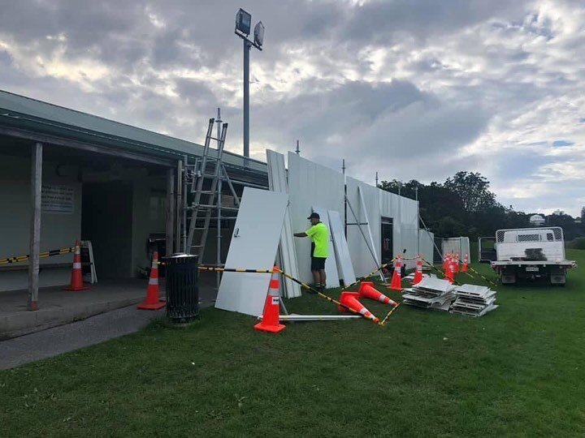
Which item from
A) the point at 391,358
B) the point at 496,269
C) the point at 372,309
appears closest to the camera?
the point at 391,358

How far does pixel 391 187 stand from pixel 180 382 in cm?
5030

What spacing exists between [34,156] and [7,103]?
2037 mm

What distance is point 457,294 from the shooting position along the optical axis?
8109 mm

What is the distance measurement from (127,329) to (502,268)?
11360 mm

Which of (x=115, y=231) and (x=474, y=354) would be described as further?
(x=115, y=231)

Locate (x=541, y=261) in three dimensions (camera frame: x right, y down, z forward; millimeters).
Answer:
(7619, 1305, 12336)

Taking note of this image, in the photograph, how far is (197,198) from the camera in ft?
26.7

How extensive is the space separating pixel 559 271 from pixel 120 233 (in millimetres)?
13325

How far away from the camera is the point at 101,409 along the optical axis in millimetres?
3523

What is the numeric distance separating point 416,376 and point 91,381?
3.41 meters

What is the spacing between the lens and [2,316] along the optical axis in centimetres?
570

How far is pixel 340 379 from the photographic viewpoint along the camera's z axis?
14.0 ft

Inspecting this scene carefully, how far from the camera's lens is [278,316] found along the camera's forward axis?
241 inches

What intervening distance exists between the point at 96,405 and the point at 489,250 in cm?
2041

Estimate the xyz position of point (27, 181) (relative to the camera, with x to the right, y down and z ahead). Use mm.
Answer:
(-5731, -816, 8711)

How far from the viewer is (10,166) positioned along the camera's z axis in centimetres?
842

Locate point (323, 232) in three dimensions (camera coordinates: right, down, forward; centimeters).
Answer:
(70, 30, 896)

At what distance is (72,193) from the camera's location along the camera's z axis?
31.9ft

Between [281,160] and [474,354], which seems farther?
[281,160]

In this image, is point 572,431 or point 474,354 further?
point 474,354

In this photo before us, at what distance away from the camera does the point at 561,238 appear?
45.5 ft

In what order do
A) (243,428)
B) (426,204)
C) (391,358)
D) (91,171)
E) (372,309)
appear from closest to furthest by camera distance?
1. (243,428)
2. (391,358)
3. (372,309)
4. (91,171)
5. (426,204)
